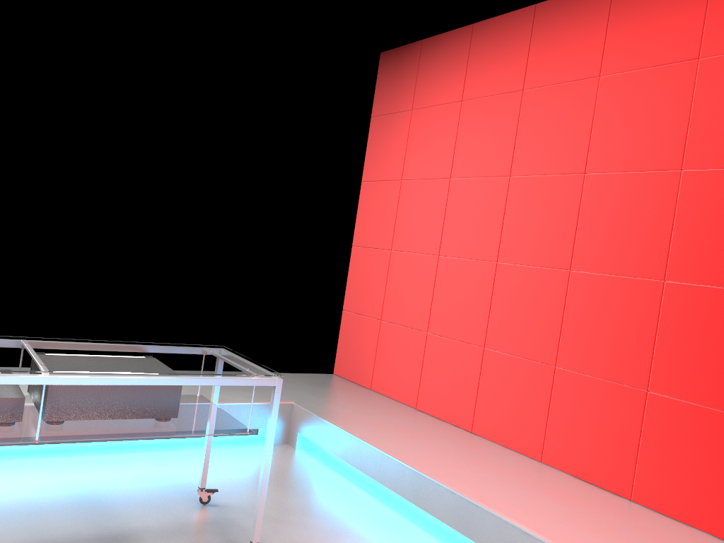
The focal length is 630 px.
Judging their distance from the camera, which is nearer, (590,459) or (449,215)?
(590,459)

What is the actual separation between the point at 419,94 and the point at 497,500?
2824 mm

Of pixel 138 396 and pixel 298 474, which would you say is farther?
pixel 298 474

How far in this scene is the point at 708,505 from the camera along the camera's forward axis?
255 centimetres

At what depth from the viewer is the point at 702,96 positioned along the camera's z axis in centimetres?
276

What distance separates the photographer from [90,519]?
242 cm

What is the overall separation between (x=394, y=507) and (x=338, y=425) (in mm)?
544

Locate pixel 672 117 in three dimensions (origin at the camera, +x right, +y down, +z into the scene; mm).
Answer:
(1417, -704, 2859)

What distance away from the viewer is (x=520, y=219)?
3.51m

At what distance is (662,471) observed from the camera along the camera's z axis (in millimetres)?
2717

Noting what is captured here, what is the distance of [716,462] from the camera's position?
8.35ft

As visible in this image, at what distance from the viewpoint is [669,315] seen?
2768 mm

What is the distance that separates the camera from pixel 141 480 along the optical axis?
113 inches

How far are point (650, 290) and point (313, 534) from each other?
1832mm

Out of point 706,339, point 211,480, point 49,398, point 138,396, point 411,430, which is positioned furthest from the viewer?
point 411,430

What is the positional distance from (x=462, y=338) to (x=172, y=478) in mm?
1803

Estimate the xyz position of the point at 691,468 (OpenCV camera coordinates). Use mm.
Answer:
(1379, 823, 2621)

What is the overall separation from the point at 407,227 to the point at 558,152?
1.26 m

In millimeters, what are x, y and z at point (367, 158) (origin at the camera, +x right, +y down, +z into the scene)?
(41, -869, 4801)

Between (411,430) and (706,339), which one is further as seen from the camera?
(411,430)

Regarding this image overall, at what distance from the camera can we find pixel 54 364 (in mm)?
1909

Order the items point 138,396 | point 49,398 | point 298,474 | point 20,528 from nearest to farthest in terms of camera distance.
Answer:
point 49,398 → point 138,396 → point 20,528 → point 298,474

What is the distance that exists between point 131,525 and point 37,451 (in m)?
0.93
